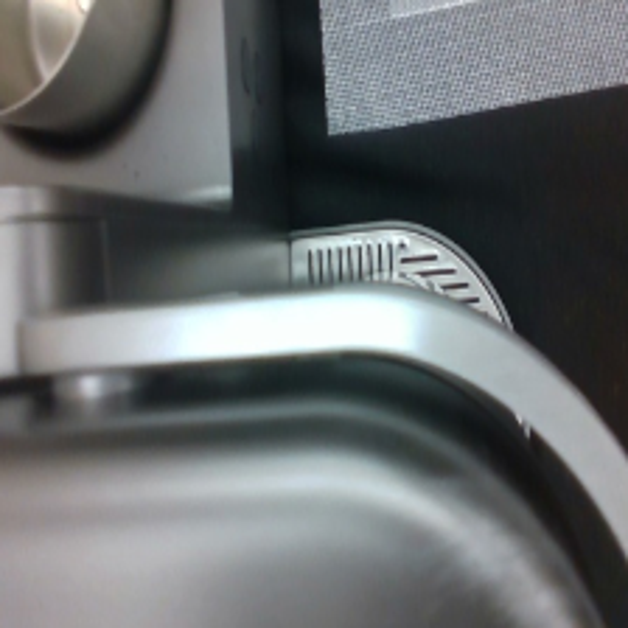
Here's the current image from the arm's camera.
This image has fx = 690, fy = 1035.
How far does the camera sit from the point at (54, 164) (centimeters)? approximately 29.3 cm
So how far is the point at (234, 264) from the point at (463, 421) (centimeters)? approximately 18.1 cm
between the point at (609, 121) and the point at (520, 598) which is further from camera the point at (609, 121)
Which is nearer to us in this shot, the point at (463, 421) or the point at (581, 203)? the point at (463, 421)
farther from camera: the point at (438, 581) or the point at (234, 264)? the point at (234, 264)
What's the 3D distance the point at (438, 581) to the point at (609, 121) (centimeters)? approximately 33.5 cm
Measure how far the point at (520, 598) and the point at (54, 164) are from each other. (in centimeters) approximately 25.1 cm
